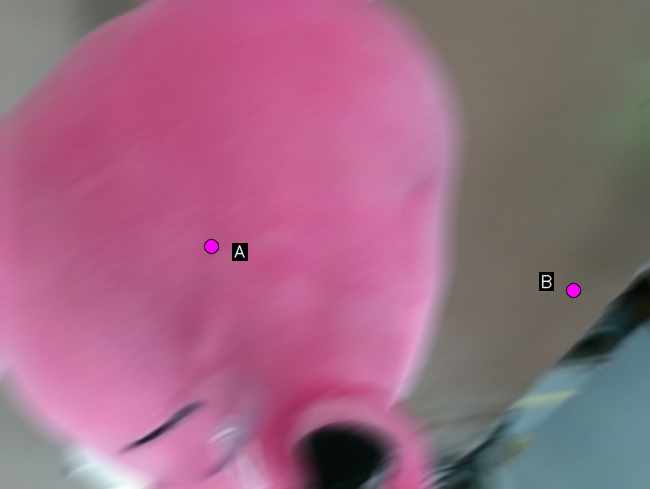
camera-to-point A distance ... 19.6 centimetres
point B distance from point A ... 78.1 centimetres
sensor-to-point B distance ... 87.2 centimetres
